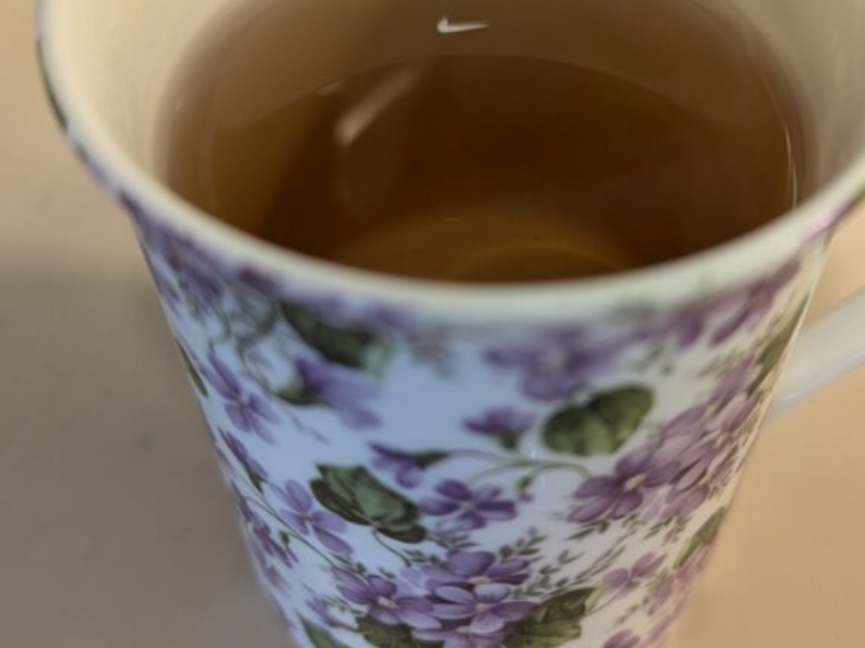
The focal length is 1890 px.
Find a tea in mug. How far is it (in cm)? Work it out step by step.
Pixel: (485, 109)
Edge pixels: (169, 104), (796, 114)
Apparent span = √((796 − 169)² + (114 − 104)²) = 627 px
True span ≈ 8.0 cm
Distance = focal length × true span / apparent span = 1890 × 8.0 / 627 = 24.1 cm
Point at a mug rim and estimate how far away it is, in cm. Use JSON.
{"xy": [476, 293], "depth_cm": 15.5}
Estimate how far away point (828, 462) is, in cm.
24.3
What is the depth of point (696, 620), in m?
0.227
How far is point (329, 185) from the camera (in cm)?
23.6
